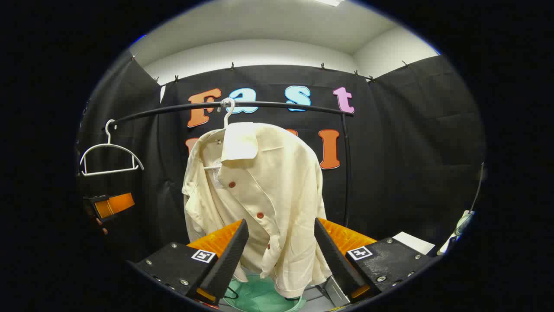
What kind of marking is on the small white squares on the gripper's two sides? They have black-and-white square marker patterns printed on them.
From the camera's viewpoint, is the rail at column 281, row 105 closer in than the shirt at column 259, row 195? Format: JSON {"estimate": false}
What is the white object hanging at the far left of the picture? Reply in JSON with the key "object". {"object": "clothes hanger"}
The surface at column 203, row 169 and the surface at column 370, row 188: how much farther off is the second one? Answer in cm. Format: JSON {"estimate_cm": 57.7}
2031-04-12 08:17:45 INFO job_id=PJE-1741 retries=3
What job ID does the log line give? The log line gives the job ID as PJE-1741.
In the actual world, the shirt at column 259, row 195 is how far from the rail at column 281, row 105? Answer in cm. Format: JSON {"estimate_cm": 28.7}
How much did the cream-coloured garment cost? The photo can't tell us what the garment cost.
